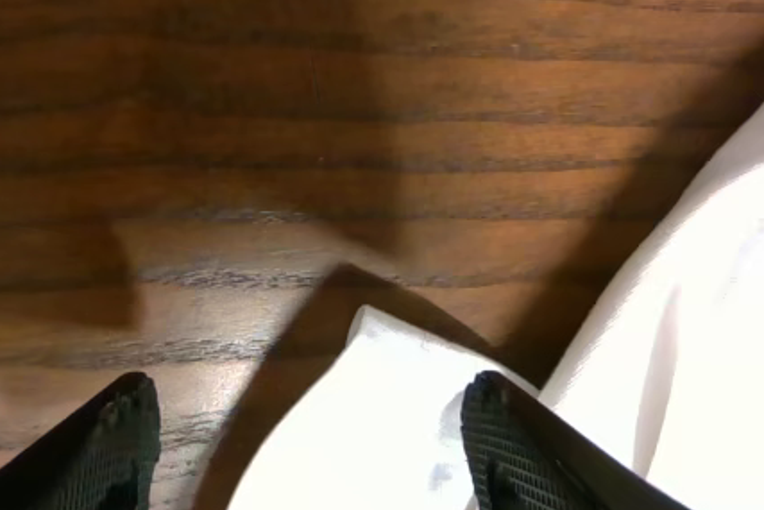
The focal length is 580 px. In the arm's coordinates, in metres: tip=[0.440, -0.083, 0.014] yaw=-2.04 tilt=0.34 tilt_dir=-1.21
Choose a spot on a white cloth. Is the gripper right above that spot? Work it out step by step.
White cloth: pixel (713, 382)
Spot straight below the gripper: (283, 343)
Offset right in the picture ≈ 0.101 m
Offset up in the picture ≈ -0.017 m
Picture right, in the arm's axes = (cos(yaw), sin(yaw)) = (cos(-2.04), sin(-2.04)) = (-0.452, -0.892)
Picture up, in the arm's axes = (-sin(yaw), cos(yaw)) = (0.892, -0.452)
Move = offset right * picture right + offset up * picture up = 0.101 * (-0.452, -0.892) + (-0.017) * (0.892, -0.452) = (-0.061, -0.082) m
Target = tip + move = (0.440, -0.083) + (-0.061, -0.082) = (0.379, -0.165) m
Length of the move = sqrt((-0.061)^2 + (-0.082)^2) = 0.102 m
Lined up (within 0.02 m)? 0.102 >= 0.02, so no
